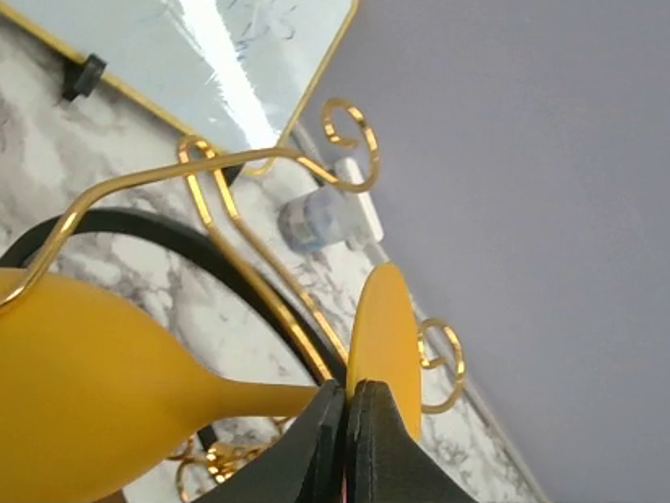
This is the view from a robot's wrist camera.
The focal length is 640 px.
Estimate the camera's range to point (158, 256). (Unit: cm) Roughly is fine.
About 55 centimeters from the camera.
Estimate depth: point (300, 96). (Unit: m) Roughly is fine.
That's 0.64 meters.
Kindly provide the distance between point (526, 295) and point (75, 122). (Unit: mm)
Somewhere around 551 millimeters.
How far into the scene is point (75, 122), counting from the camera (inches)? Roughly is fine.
It's 21 inches away.
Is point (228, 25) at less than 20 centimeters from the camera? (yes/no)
No
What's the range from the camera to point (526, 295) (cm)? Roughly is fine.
80 centimeters.
